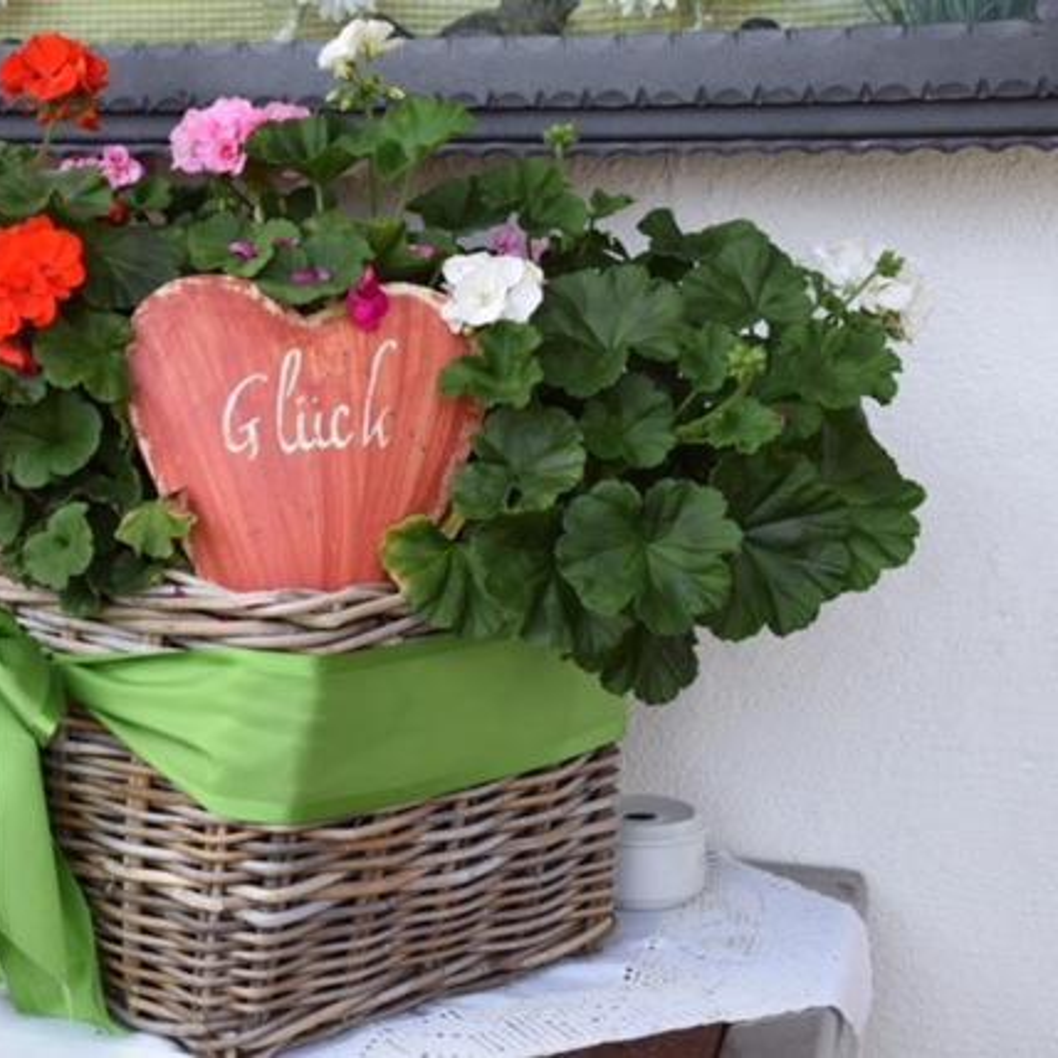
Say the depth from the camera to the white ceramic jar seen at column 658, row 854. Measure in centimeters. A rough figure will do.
180
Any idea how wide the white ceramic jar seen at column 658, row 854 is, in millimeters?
68
